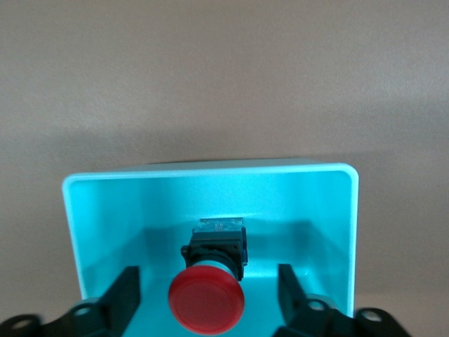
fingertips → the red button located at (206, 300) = 3 cm
